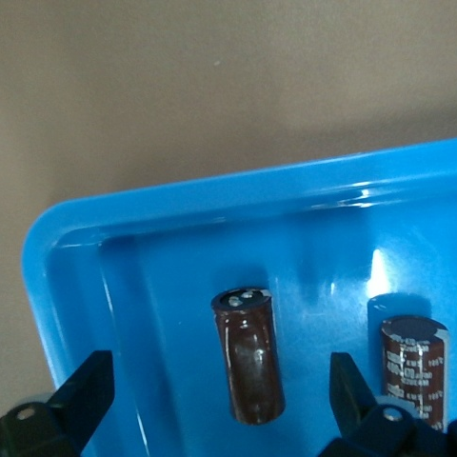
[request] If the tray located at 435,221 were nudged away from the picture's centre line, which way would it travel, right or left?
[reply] Right
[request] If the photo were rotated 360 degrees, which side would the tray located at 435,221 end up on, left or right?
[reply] Right
